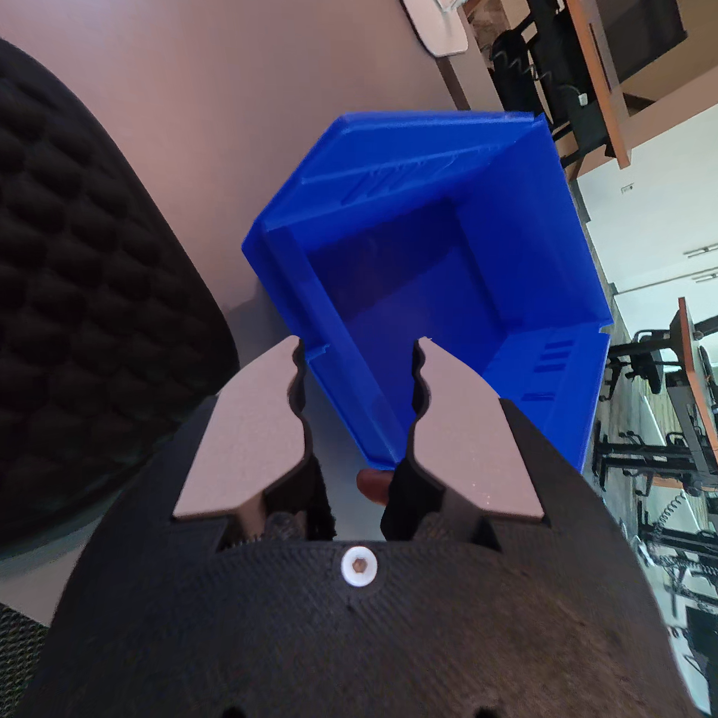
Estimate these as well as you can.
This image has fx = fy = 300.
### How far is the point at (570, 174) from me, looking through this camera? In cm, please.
About 374.4 centimeters from the camera.

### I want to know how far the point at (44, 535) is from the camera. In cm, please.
Maybe 10.2 centimeters.

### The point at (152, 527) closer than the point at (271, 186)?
Yes.

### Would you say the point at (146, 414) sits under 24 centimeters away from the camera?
Yes.

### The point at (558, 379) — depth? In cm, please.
25.6 centimeters or so.

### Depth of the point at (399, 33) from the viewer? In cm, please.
Close to 33.4 centimeters.

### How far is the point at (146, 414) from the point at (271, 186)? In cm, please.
It comes to 15.8 centimeters.

